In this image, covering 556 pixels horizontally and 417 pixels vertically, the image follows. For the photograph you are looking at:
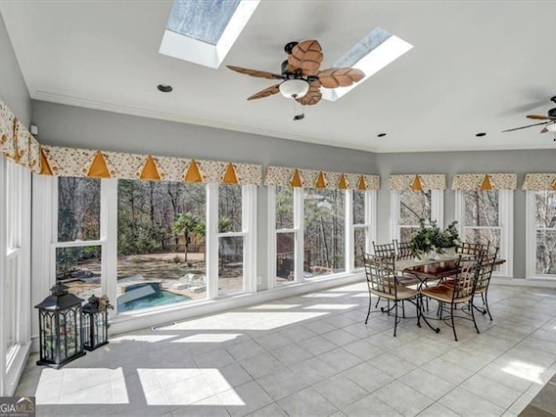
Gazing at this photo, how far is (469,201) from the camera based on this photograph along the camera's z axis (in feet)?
20.9

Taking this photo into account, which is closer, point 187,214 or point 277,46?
point 277,46

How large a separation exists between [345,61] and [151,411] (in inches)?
170

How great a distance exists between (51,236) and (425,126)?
237 inches

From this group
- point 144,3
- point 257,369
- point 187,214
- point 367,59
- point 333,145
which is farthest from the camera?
point 333,145

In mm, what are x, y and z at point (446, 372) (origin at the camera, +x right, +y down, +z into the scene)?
(1676, 1623, 2886)

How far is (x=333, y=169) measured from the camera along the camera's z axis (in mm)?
6128

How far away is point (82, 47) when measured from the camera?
117 inches

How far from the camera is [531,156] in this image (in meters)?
6.06

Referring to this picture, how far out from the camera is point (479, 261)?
3783 millimetres

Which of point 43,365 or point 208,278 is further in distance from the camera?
point 208,278

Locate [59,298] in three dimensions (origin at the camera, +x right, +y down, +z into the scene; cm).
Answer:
(-223, 91, 311)

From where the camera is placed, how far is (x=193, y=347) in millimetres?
3509

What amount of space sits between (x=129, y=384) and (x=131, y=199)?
2.32 m

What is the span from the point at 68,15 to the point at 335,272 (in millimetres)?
5609

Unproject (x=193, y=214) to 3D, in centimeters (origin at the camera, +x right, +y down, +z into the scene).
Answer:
(-130, 10, 463)

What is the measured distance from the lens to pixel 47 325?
3.07 m

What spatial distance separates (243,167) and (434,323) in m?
3.66

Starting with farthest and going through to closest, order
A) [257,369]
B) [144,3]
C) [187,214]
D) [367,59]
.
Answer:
1. [187,214]
2. [367,59]
3. [257,369]
4. [144,3]

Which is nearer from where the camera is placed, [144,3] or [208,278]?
[144,3]

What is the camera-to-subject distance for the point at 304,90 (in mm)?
2708

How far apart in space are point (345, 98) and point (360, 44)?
0.86 m

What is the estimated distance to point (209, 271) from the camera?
471cm
